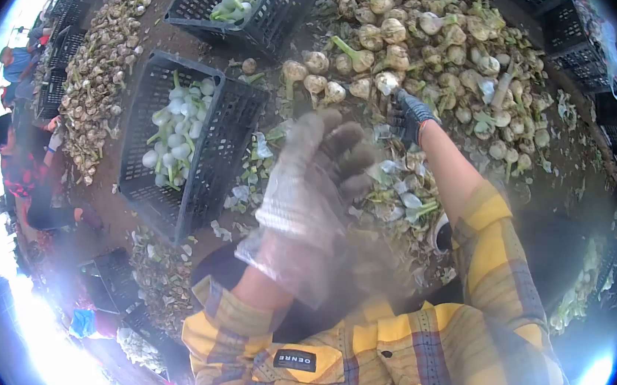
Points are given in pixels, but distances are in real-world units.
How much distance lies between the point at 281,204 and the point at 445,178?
25.3 cm

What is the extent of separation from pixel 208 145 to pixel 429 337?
0.525 meters

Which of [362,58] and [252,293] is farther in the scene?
[362,58]

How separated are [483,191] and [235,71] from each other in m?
0.672

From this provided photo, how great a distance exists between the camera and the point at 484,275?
183 millimetres

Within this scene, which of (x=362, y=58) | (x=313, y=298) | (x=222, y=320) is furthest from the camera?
(x=362, y=58)

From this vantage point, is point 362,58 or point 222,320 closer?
point 222,320

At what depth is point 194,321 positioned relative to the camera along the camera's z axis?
0.736 feet

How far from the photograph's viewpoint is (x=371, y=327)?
10.21 inches

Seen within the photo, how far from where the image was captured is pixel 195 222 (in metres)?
0.574

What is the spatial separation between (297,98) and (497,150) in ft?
1.926

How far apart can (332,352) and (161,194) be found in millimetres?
677

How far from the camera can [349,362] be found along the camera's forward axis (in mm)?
211

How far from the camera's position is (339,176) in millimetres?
229

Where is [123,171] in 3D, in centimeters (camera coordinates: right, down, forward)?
(-55.8, -6.4, 51.9)

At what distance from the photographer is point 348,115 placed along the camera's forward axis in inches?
22.15

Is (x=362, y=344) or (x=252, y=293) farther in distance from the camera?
(x=362, y=344)

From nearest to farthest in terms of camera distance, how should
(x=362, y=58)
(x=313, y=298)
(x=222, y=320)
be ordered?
(x=313, y=298), (x=222, y=320), (x=362, y=58)

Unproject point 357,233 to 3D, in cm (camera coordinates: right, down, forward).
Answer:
(12.5, 10.6, 57.4)

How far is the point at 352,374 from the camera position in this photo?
191mm

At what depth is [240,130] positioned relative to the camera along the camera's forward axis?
57.7 centimetres

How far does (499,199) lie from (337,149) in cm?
22.1

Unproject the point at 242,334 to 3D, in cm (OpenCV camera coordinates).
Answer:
(-7.4, 15.9, 21.2)
